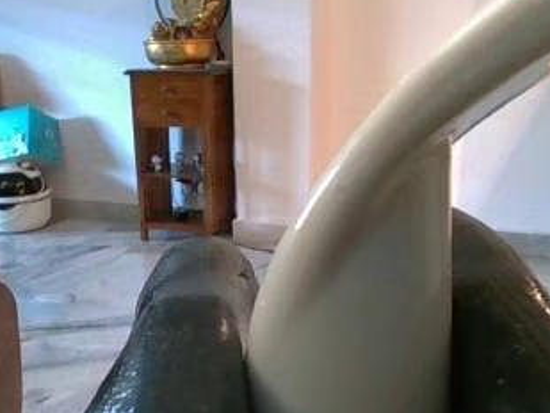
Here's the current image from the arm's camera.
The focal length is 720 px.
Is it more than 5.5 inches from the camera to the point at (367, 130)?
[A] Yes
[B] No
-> B
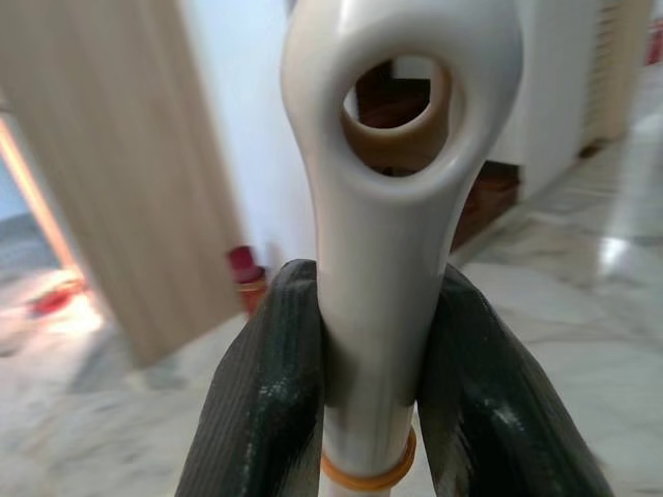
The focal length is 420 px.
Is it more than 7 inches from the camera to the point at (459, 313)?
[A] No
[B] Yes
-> A
